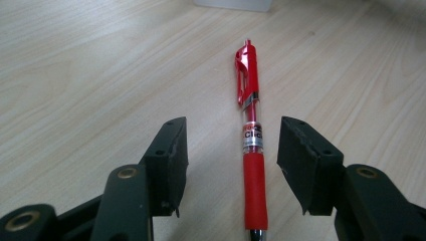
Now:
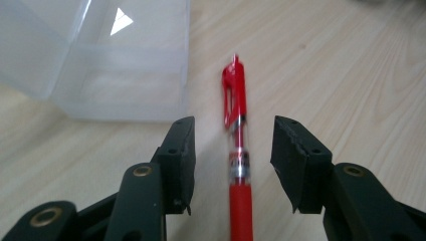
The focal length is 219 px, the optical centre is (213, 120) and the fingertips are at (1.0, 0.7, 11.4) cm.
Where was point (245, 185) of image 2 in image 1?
[258, 153]
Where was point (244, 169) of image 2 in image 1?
[257, 140]
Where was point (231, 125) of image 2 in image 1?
[244, 102]
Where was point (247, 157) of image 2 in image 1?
[260, 130]
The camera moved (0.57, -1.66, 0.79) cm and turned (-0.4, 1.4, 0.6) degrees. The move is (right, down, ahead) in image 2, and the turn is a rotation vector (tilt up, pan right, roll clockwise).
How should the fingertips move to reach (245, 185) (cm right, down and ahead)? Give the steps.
In image 1: (258, 153)
Lens distortion: small
With the camera's turn undone = (258, 153) rotated by (0.4, -1.4, -0.6) degrees = (253, 151)
Shift in y = 151 - 185 = -34 px
Pixels from centre = 151 - 120 = 31 px
Depth = (focal length * move down - pixels from centre * move ahead) / shift = (219 * (-1.66) - 31 * 0.79) / (-34) = (-363.54 - 24.49) / (-34) = -388.03 / (-34) = 11.4 cm
Right of the camera = (x - centre x) * depth / focal length = (245 - 213) * 11.4 / 219 = 1.7 cm
Down from the camera = (y - centre y) * depth / focal length = (185 - 120) * 11.4 / 219 = 3.4 cm
From the fingertips = (right, down, depth) - fingertips = (1.7, 3.4, 11.4) - (1.0, 0.7, 11.4) = (0.7, 2.7, 0.0) cm
Between the fingers? no
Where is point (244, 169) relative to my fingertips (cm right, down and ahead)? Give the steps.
In image 1: (257, 140)
Lens distortion: small
With the camera's turn undone = (257, 140) rotated by (0.4, -1.4, -0.6) degrees = (252, 138)
Shift in y = 138 - 169 = -31 px
Pixels from centre = 138 - 120 = 18 px
Depth = (focal length * move down - pixels from centre * move ahead) / shift = (219 * (-1.66) - 18 * 0.79) / (-31) = (-363.54 - 14.22) / (-31) = -377.76 / (-31) = 12.2 cm
Right of the camera = (x - centre x) * depth / focal length = (244 - 213) * 12.2 / 219 = 1.7 cm
Down from the camera = (y - centre y) * depth / focal length = (169 - 120) * 12.2 / 219 = 2.7 cm
From the fingertips = (right, down, depth) - fingertips = (1.7, 2.7, 12.2) - (1.0, 0.7, 11.4) = (0.7, 2.0, 0.8) cm
Between the fingers? no
